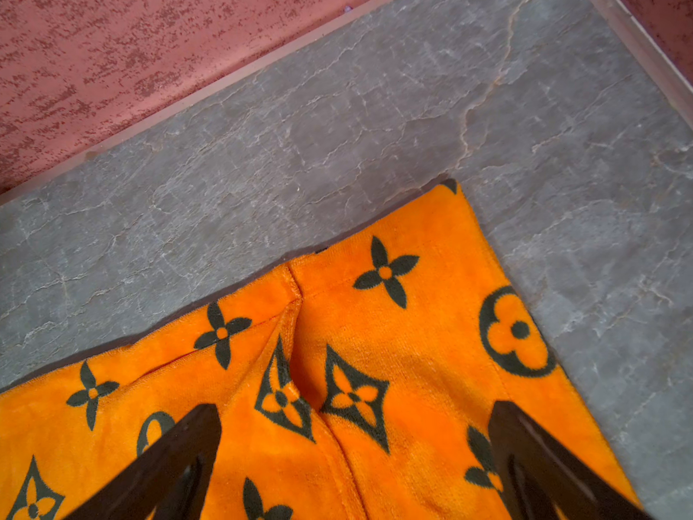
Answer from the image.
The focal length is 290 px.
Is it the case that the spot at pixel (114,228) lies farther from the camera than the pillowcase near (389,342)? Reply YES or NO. YES
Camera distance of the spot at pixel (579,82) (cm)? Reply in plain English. The camera is separated from the spot at pixel (579,82) by 23.3 cm.
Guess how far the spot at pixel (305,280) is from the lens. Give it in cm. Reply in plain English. The spot at pixel (305,280) appears at a camera distance of 25.1 cm.
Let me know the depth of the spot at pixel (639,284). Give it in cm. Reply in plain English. Seen from the camera, the spot at pixel (639,284) lies at a depth of 19.8 cm.
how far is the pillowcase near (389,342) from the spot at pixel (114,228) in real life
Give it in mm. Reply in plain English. From the spot at pixel (114,228) to the pillowcase near (389,342) it is 304 mm.
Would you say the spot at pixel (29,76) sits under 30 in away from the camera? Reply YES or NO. YES
